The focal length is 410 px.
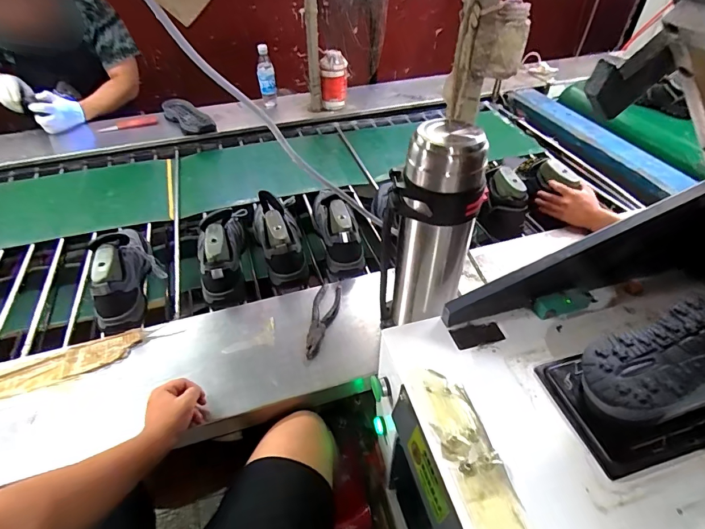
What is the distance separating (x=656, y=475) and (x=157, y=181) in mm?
1368

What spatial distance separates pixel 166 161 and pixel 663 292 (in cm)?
141.8

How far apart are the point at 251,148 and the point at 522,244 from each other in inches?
38.05

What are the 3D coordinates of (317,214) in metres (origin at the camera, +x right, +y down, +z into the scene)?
(-0.087, -0.124, 1.027)

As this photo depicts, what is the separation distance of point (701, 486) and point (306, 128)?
4.893 ft

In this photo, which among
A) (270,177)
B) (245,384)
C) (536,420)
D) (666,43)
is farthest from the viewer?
(270,177)

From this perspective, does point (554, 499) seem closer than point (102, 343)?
Yes

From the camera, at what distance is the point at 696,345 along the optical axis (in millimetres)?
501

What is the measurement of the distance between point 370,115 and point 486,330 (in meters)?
1.211

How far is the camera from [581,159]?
1598 mm

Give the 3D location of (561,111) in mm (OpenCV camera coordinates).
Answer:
(884, -646, 1741)

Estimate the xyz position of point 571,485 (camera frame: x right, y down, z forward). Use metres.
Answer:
(0.243, 0.245, 0.457)

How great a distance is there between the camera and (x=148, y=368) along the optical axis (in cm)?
75.6

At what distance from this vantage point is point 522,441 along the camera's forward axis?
0.494 meters

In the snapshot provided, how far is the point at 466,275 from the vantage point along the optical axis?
0.925m

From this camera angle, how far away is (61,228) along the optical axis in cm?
111.9

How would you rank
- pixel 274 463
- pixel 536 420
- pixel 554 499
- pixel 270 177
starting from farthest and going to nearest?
pixel 270 177, pixel 274 463, pixel 536 420, pixel 554 499

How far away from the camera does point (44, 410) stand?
2.245 feet

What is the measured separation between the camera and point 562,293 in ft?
2.133

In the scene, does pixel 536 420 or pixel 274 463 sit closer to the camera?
pixel 536 420

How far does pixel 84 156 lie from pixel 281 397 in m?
1.176

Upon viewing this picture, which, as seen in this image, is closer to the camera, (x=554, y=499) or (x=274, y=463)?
(x=554, y=499)

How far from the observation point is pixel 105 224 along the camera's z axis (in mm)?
1122
